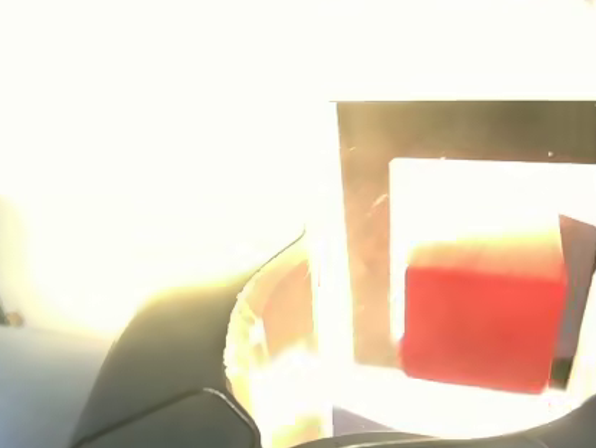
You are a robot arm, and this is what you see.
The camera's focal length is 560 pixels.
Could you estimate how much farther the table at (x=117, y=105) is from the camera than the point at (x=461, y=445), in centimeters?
13.4 centimeters.
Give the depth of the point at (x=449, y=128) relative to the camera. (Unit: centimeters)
16.2 centimeters.
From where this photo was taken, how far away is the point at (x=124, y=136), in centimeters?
19.8 centimeters.
